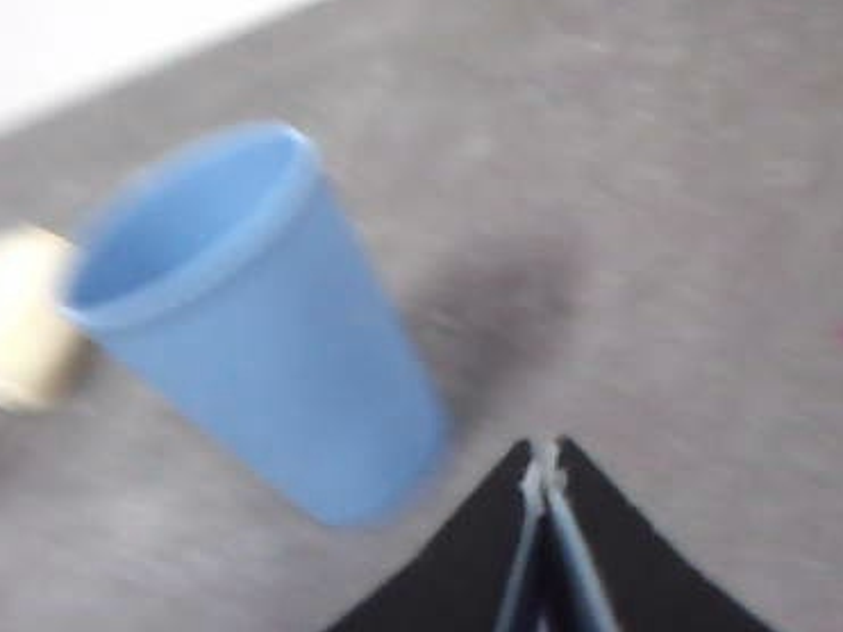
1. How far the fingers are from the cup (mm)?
Approximately 151 mm
